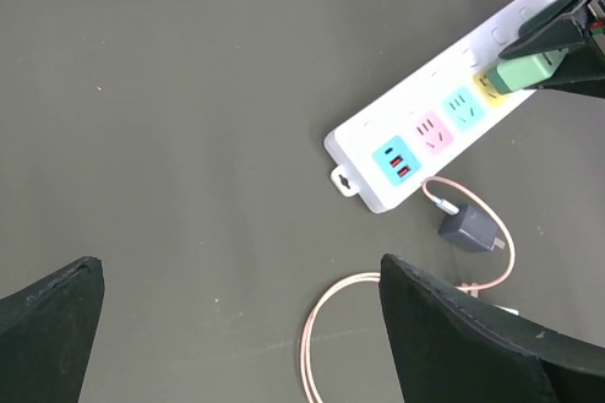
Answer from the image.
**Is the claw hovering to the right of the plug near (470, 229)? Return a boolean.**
False

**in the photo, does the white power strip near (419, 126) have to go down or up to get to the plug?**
Down.

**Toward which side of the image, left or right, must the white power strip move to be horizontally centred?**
Left.

